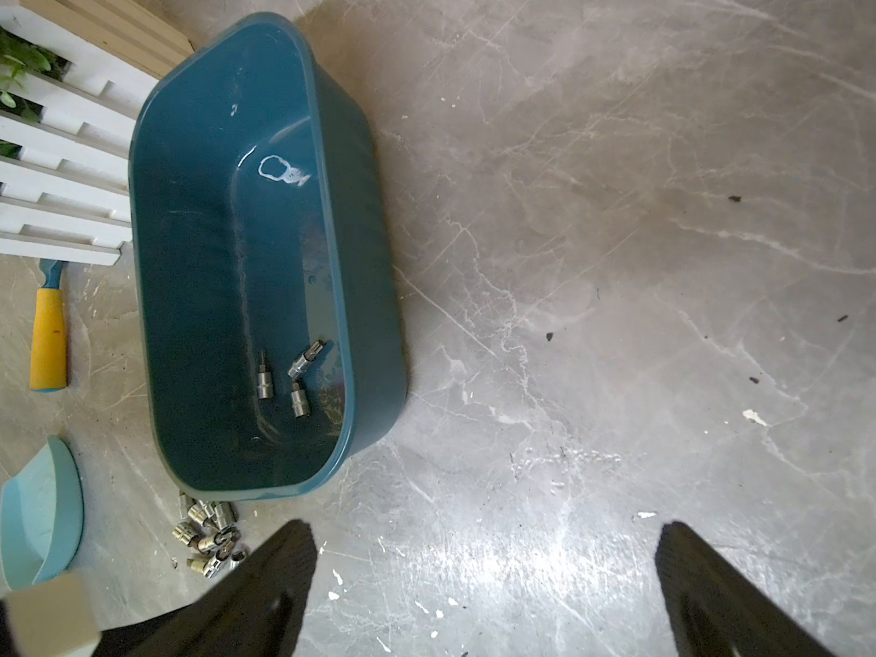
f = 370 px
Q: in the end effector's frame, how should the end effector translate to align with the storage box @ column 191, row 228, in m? 0.214 left, then 0.028 up
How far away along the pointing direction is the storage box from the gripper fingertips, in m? 0.211
